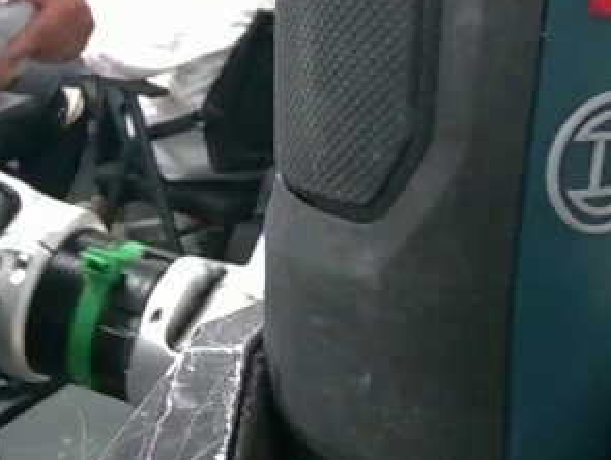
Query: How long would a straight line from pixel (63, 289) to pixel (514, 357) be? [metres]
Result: About 0.243 m apart.
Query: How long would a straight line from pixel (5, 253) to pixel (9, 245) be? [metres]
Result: About 0.003 m apart.
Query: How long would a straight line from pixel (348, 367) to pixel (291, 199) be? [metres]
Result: About 0.015 m apart.
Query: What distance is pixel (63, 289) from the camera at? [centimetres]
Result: The depth is 28.6 cm.
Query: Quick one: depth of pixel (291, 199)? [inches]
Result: About 2.8 in.
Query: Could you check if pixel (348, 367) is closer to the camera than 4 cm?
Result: nope
